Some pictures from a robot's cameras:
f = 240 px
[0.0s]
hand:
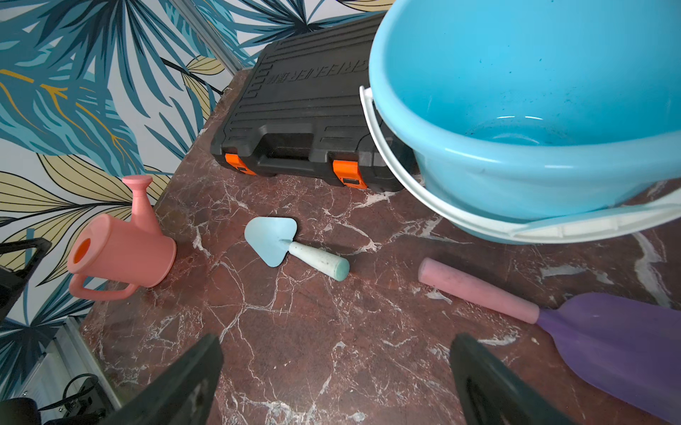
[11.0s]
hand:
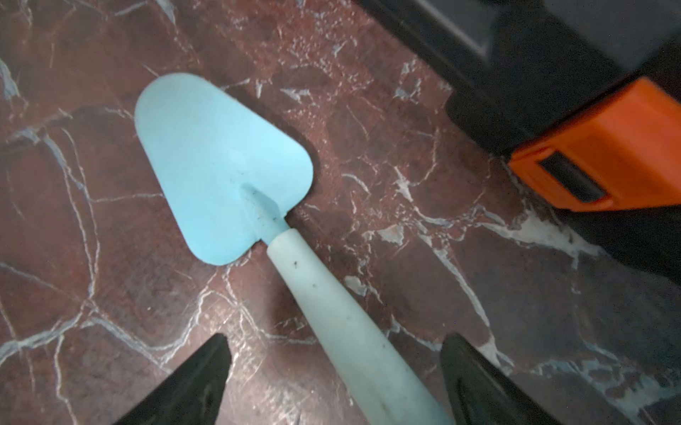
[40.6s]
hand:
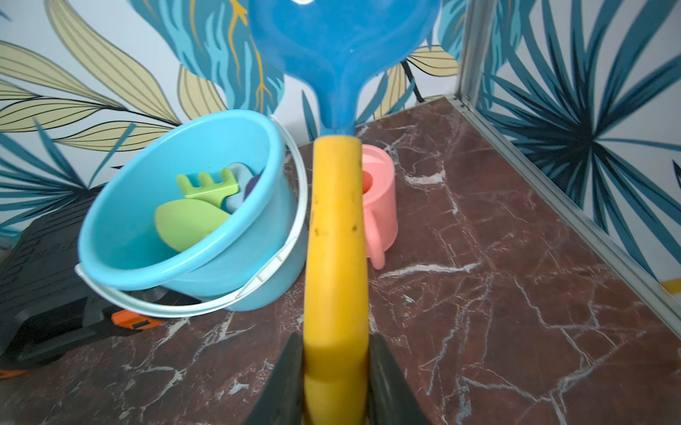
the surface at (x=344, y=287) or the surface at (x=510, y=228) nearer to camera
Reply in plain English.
Checking the surface at (x=344, y=287) against the surface at (x=510, y=228), the one with less depth is the surface at (x=344, y=287).
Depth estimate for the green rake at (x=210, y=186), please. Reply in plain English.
Measured from the camera, the green rake at (x=210, y=186) is 343 millimeters away.
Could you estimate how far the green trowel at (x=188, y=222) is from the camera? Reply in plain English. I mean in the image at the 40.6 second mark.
From the lens, the green trowel at (x=188, y=222) is about 314 millimeters away.
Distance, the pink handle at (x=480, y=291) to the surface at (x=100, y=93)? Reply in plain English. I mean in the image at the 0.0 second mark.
The pink handle at (x=480, y=291) and the surface at (x=100, y=93) are 775 millimeters apart.
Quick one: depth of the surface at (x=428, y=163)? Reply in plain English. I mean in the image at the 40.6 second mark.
The surface at (x=428, y=163) appears at a camera distance of 423 millimeters.
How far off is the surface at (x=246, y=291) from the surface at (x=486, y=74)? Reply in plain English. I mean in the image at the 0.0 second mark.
distance from the surface at (x=486, y=74) to the surface at (x=246, y=291) is roughly 414 millimeters
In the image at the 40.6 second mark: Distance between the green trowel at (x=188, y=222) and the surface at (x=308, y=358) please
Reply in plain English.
The green trowel at (x=188, y=222) and the surface at (x=308, y=358) are 303 millimeters apart.
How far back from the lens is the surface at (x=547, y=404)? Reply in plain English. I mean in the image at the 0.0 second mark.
The depth at the surface at (x=547, y=404) is 61 millimeters.
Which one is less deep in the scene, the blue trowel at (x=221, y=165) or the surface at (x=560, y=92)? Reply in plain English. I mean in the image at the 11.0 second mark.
Looking at the blue trowel at (x=221, y=165) and the surface at (x=560, y=92), the camera sits closer to the surface at (x=560, y=92).
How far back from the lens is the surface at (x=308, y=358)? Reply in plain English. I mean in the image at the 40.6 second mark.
The photo places the surface at (x=308, y=358) at a depth of 74 millimeters.
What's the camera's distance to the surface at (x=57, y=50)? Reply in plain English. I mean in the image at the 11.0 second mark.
The z-distance from the camera to the surface at (x=57, y=50) is 147 millimeters.
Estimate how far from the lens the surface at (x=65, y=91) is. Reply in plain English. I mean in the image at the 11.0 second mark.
The surface at (x=65, y=91) has a depth from the camera of 144 millimeters.
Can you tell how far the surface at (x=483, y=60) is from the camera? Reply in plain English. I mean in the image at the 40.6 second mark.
The distance from the camera to the surface at (x=483, y=60) is 477 millimeters.
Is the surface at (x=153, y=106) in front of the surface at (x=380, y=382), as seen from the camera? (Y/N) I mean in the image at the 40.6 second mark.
N
